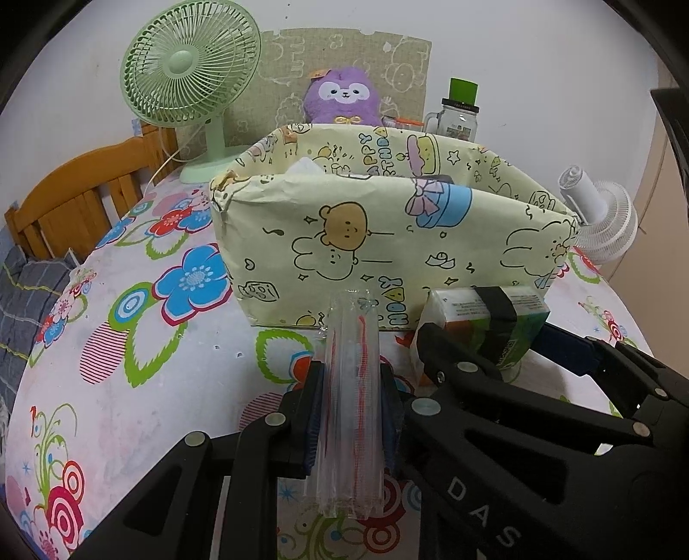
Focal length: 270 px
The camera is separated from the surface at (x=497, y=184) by 7.0 inches.
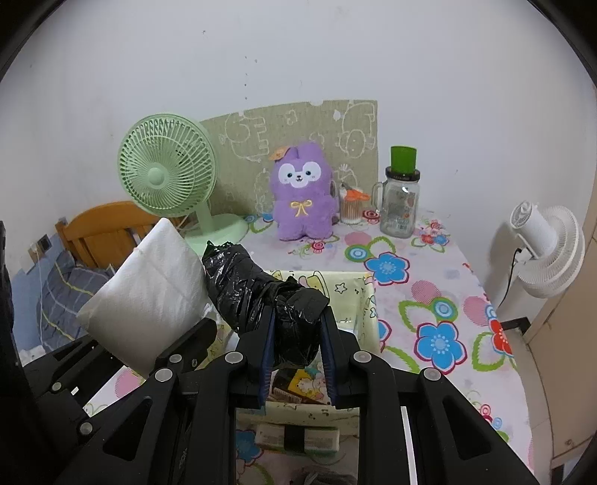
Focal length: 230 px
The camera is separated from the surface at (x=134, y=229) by 27.3 inches.
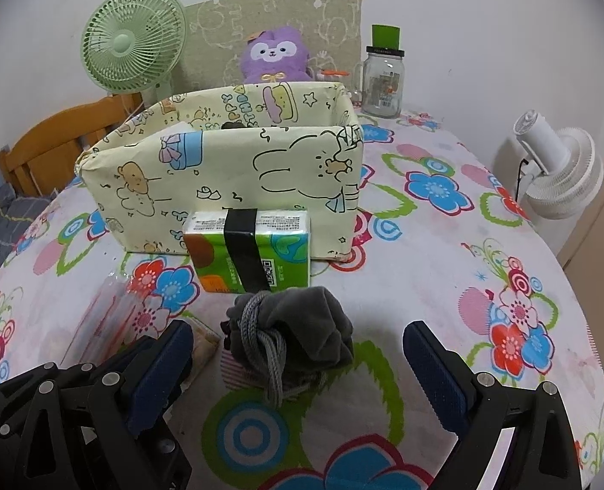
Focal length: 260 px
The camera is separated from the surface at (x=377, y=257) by 7.4 inches.
